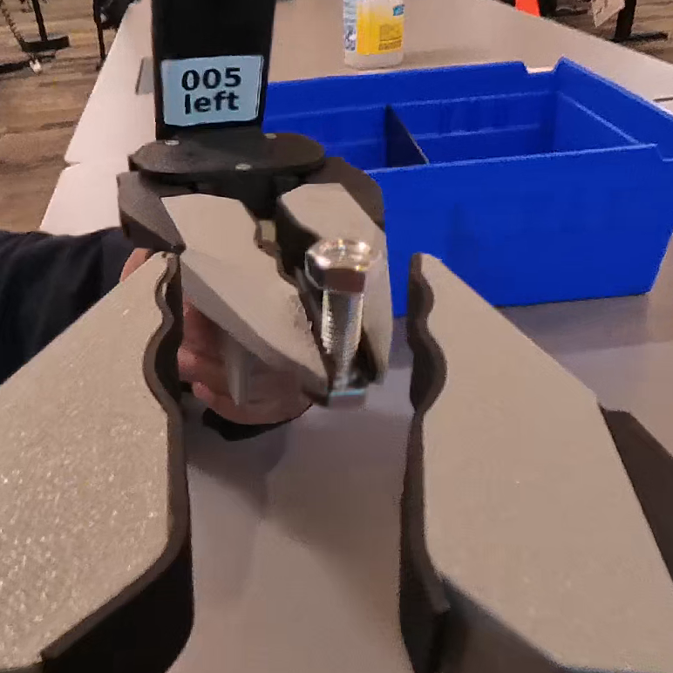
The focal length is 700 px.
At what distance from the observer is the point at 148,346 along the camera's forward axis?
4.06 inches

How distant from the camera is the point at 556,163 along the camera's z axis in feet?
1.260

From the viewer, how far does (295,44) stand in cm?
117.2

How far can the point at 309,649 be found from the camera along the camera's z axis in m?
0.257

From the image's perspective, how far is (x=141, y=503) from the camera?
0.078 metres

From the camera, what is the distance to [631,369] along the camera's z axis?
1.289ft
